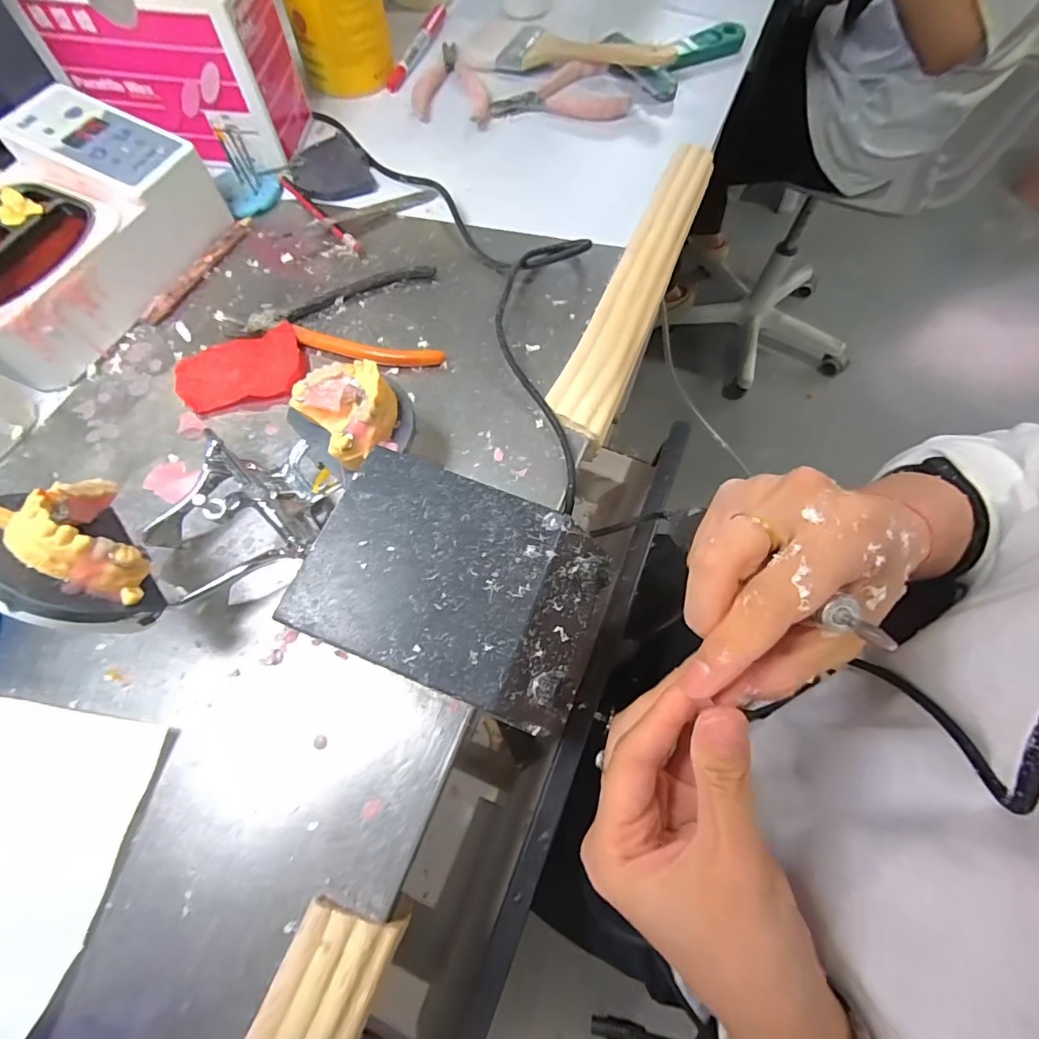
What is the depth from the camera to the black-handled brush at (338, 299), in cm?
35.6
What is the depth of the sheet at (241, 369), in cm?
32.6
